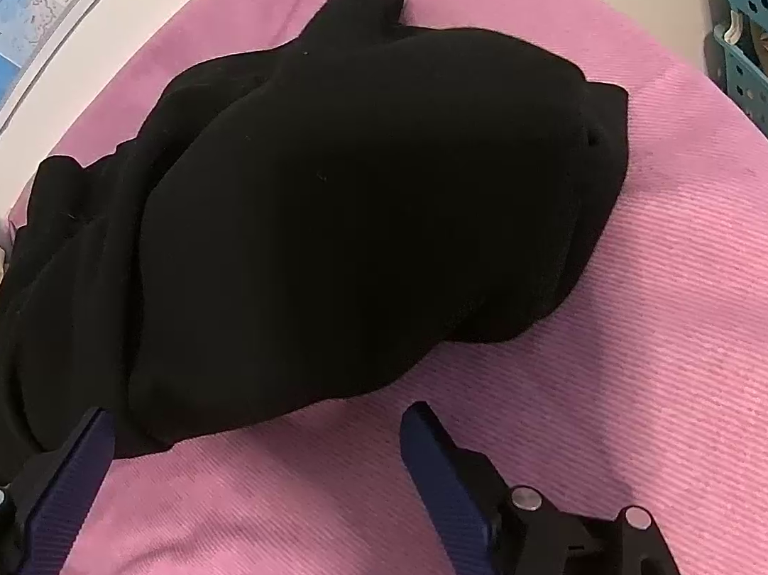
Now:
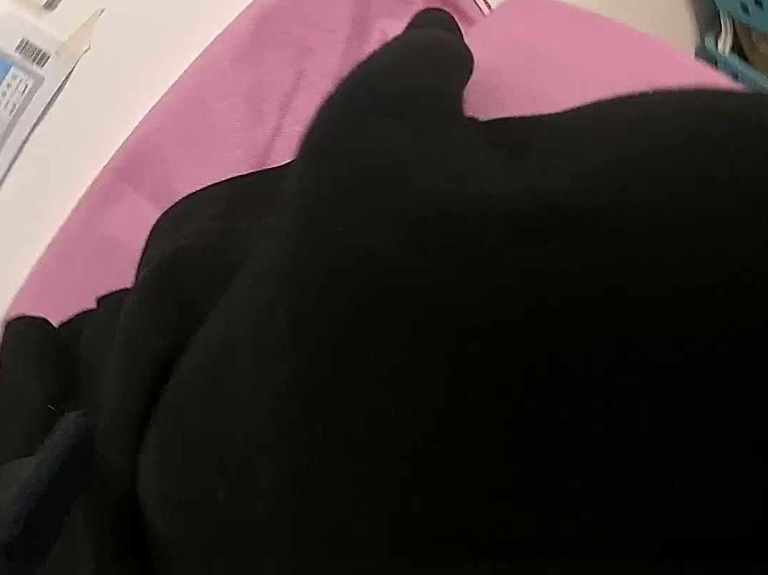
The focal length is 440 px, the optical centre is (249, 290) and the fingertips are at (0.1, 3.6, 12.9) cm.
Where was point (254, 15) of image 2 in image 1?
out of view
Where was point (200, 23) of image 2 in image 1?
out of view
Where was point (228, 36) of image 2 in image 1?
out of view
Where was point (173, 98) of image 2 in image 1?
out of view
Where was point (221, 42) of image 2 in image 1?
out of view
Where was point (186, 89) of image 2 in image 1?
out of view
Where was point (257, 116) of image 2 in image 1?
[267, 17]
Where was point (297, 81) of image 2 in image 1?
out of view
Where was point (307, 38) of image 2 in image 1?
out of view
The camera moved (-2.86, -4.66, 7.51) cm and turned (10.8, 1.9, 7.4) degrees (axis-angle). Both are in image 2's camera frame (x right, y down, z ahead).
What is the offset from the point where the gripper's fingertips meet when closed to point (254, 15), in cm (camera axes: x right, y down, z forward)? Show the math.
Same point in image 1: out of view, so can't triangulate
Depth ≈ 26.6 cm
Right of the camera ≈ 0.3 cm
Down from the camera ≈ -19.4 cm
From the fingertips = (right, down, depth) - fingertips = (0.3, -19.4, 26.6) - (0.1, 3.6, 12.9) = (0.2, -23.0, 13.7) cm
Between the fingers? no
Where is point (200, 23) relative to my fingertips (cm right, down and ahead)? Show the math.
Same point in image 1: out of view, so can't triangulate
Depth ≈ 26.8 cm
Right of the camera ≈ -3.5 cm
Down from the camera ≈ -18.9 cm
From the fingertips = (right, down, depth) - fingertips = (-3.5, -18.9, 26.8) - (0.1, 3.6, 12.9) = (-3.6, -22.5, 13.9) cm
Between the fingers? no
